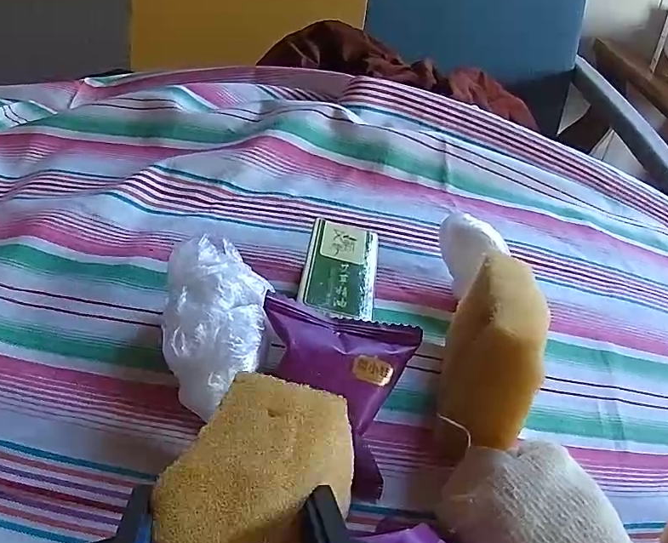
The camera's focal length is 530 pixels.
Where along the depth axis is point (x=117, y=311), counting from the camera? 0.217 m
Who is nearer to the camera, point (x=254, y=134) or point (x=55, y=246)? Point (x=55, y=246)
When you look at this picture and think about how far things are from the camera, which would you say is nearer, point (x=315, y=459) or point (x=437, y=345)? Point (x=315, y=459)
